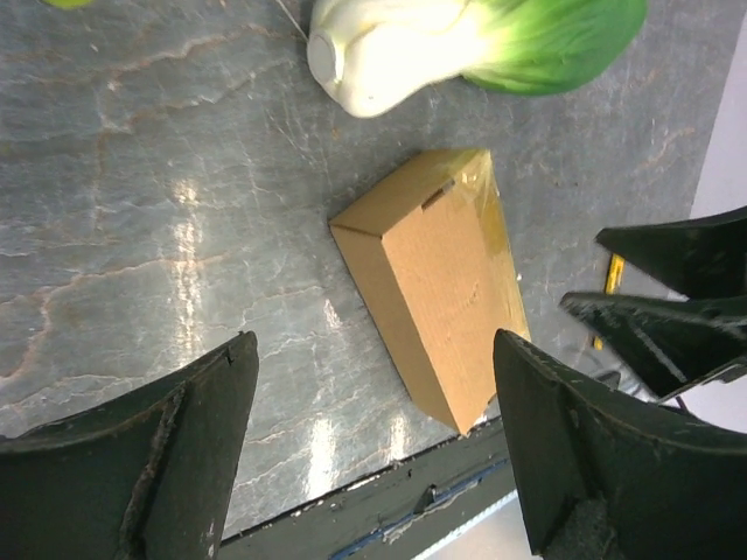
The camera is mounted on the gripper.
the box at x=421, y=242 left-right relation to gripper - right
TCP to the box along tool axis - 3.9 inches
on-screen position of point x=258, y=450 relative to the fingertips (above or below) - below
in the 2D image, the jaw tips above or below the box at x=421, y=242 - below
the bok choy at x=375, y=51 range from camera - 7.9 inches
